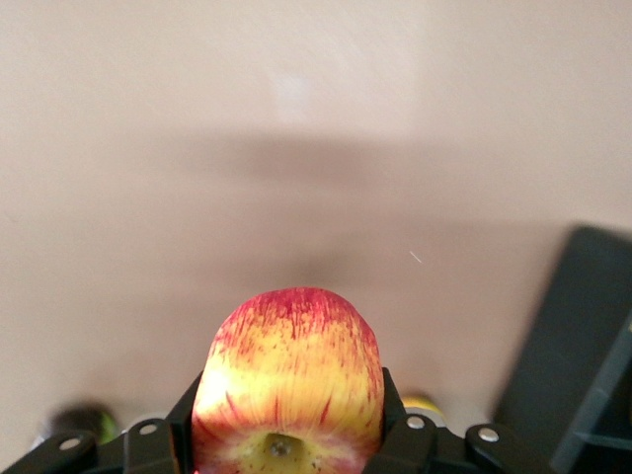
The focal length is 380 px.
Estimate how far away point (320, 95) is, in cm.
27.7
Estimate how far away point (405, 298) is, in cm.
33.6
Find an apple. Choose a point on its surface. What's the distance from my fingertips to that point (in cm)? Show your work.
Where the fingertips would meet: pixel (295, 385), depth: about 16.4 cm
Apple: pixel (290, 395), depth: about 10.4 cm
Ahead = object depth - fingertip depth = 10.4 - 16.4 = -6.0 cm
Right of the fingertips: about 0.3 cm
Down from the fingertips: about -2.0 cm
Total distance = sqrt(ahead^2 + right^2 + down^2) = sqrt((-6.0)^2 + 0.3^2 + (-2.0)^2) = 6.3 cm
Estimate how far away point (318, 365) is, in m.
0.108
